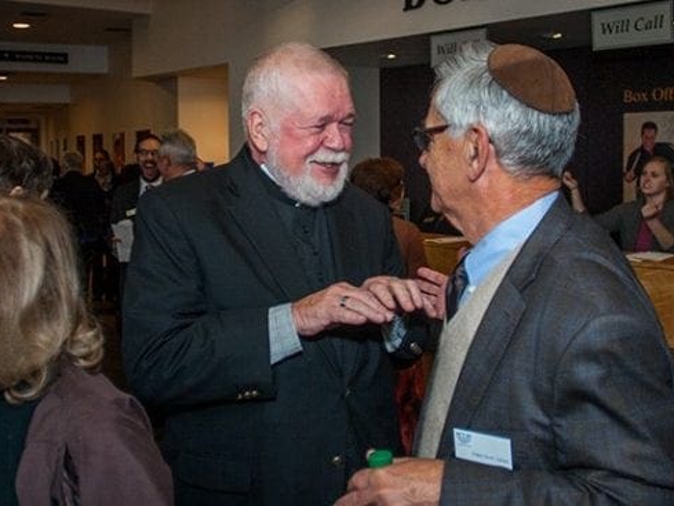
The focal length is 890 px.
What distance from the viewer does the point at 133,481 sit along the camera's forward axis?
4.48 feet

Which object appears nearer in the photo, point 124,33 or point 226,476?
point 226,476

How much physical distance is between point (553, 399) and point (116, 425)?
0.67m

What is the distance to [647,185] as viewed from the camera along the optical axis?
560 cm

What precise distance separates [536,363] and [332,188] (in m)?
0.90

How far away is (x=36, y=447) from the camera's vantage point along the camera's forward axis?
4.41 ft

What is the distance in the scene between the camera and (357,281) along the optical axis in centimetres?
223

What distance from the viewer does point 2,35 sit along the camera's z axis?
47.8 ft

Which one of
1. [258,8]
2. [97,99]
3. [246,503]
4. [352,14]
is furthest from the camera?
[97,99]

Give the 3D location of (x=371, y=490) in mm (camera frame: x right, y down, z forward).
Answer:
(56, 383, 1438)

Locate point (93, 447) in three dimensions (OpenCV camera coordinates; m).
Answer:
(-0.37, 0.30, 1.35)

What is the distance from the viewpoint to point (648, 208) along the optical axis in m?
5.63

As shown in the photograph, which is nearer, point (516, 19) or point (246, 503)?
point (246, 503)

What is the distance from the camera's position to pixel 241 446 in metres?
2.05

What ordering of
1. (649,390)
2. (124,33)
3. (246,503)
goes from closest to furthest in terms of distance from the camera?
(649,390) → (246,503) → (124,33)

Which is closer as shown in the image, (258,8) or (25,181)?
(25,181)

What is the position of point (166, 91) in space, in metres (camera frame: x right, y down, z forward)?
(-2.61, -2.46, 13.48)

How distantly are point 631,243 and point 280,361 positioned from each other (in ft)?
13.6

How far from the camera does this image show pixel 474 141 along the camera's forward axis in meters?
1.53

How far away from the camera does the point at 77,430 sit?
1.36 m

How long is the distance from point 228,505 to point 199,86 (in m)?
11.6

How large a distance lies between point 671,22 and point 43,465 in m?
5.61

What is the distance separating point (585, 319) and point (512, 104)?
1.29 ft
